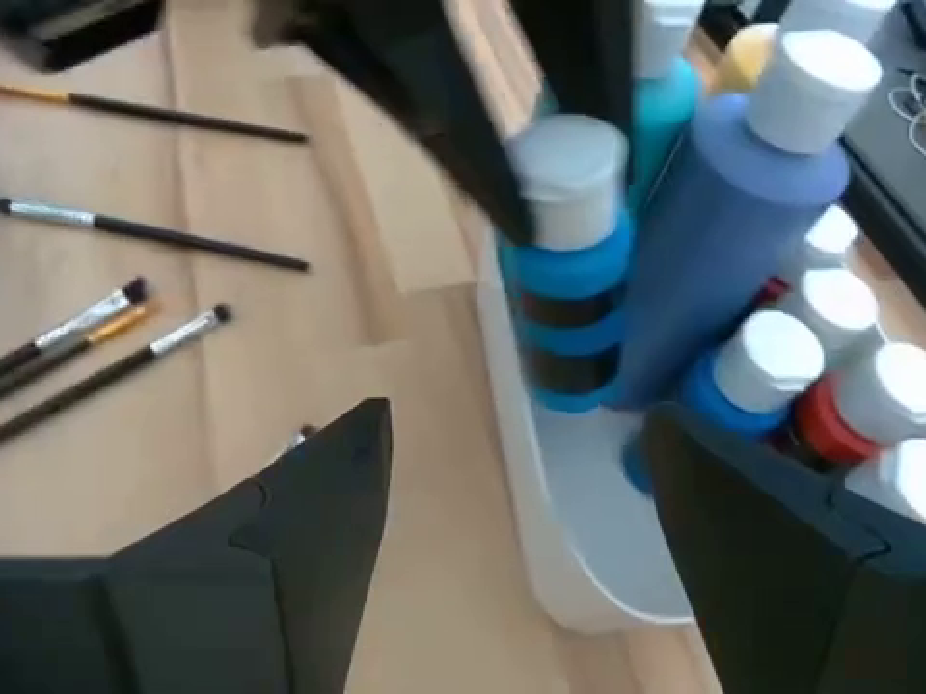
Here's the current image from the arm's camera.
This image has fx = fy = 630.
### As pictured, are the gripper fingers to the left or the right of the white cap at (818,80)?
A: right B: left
B

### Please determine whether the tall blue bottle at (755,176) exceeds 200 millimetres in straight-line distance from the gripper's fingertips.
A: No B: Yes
A

